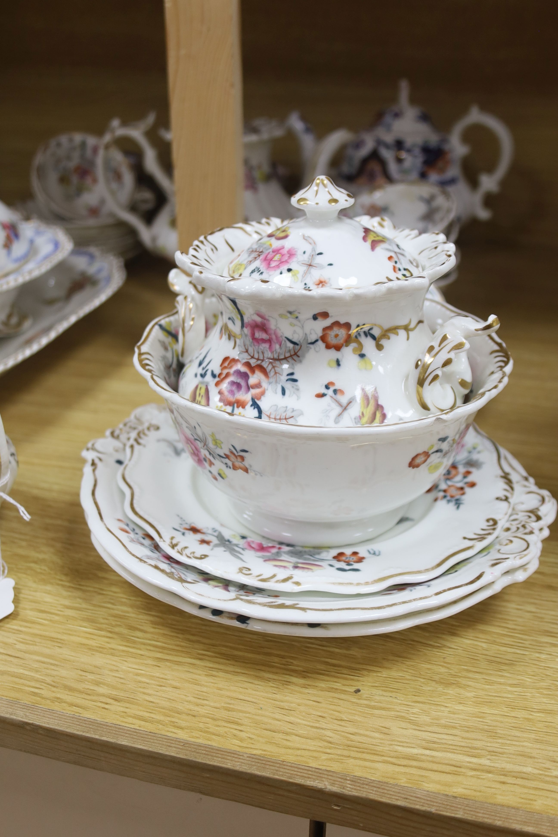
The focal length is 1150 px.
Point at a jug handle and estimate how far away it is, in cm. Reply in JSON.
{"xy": [146, 163], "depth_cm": 85.2}
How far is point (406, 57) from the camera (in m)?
0.910
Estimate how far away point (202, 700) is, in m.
0.465
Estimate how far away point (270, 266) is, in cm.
49.3
